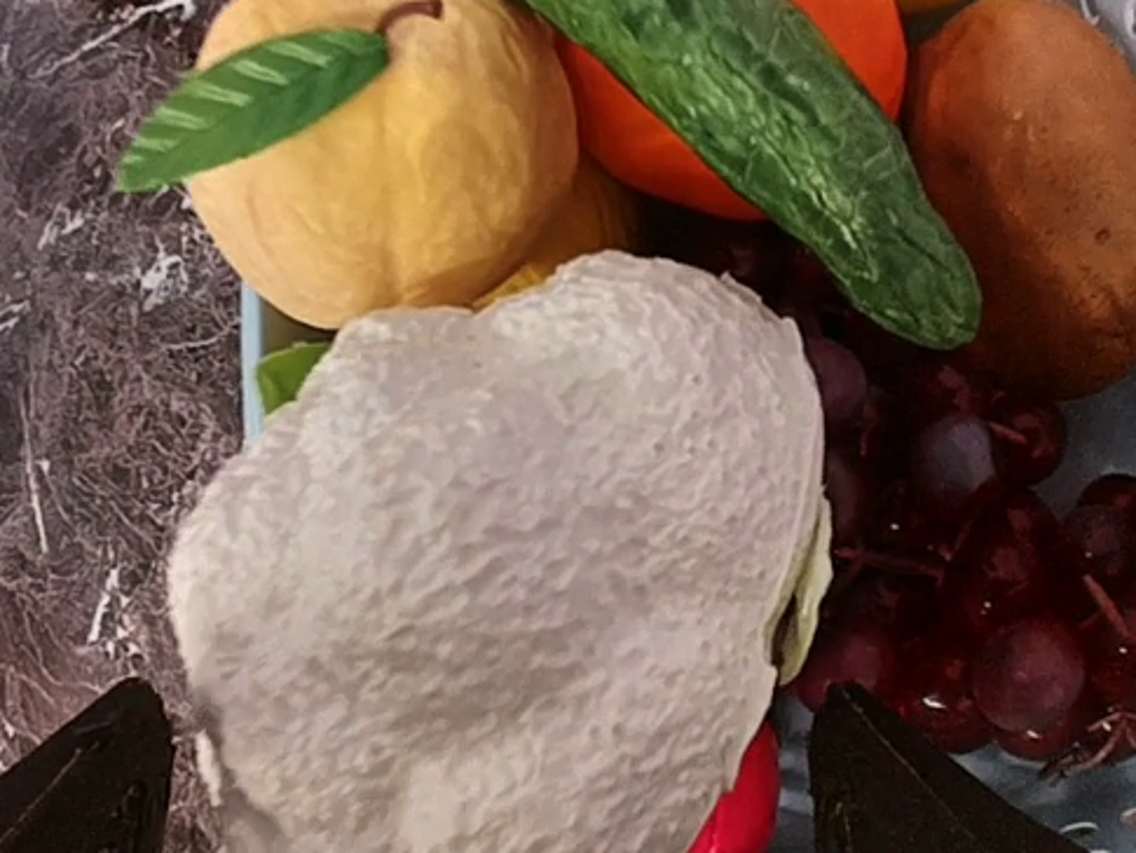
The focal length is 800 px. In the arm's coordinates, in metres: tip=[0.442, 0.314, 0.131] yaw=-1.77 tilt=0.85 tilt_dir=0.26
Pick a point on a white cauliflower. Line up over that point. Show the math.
White cauliflower: at (488, 584)
Where the gripper would land: (491, 737)
Gap right in the picture ≈ 0.008 m
Gap up in the picture ≈ 0.020 m
Picture right, in the arm's axes = (cos(yaw), sin(yaw)) = (cos(-1.77), sin(-1.77)) = (-0.198, -0.980)
Picture up, in the arm's axes = (-sin(yaw), cos(yaw)) = (0.980, -0.198)
Move = gap right × picture right + gap up × picture up = 0.008 × (-0.198, -0.980) + 0.020 × (0.980, -0.198) = (0.018, -0.012) m
New position = tip + move = (0.442, 0.314) + (0.018, -0.012) = (0.460, 0.302) m
Length of the move = √(0.018² + (-0.012)²) = 0.022 m
Already lined up (within 0.02 m)? 0.022 ≥ 0.02, so no
